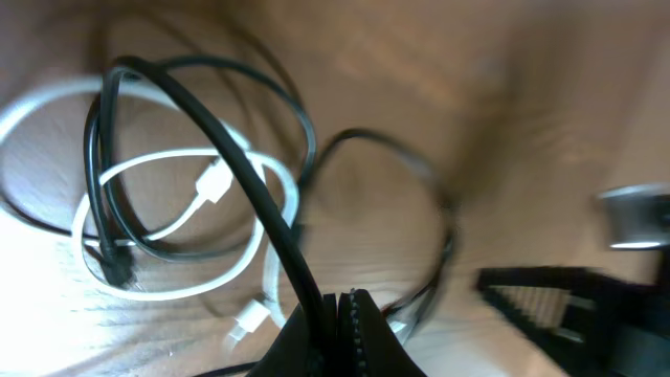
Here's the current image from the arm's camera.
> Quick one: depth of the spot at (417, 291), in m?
Around 0.346m.
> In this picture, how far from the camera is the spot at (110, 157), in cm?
Estimated at 15.0cm.
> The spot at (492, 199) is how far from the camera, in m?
The depth is 0.385m.
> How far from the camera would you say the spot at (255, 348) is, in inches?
9.4in.
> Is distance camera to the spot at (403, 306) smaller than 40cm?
Yes.
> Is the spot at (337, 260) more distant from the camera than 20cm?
Yes.
